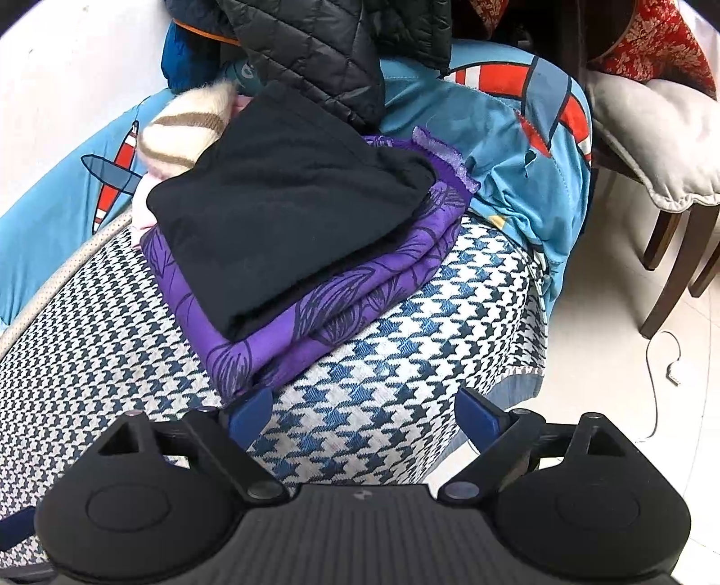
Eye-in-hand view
The black quilted jacket seen at (315, 50) is at a depth of 21 cm.
The distance from the cream striped knit seen at (185, 131) to the blue airplane-print sheet seen at (518, 149) is 37 cm.
The folded black garment seen at (288, 212) is at a depth of 21 cm.
The z-distance from the camera to the point at (245, 40) is 22 cm.
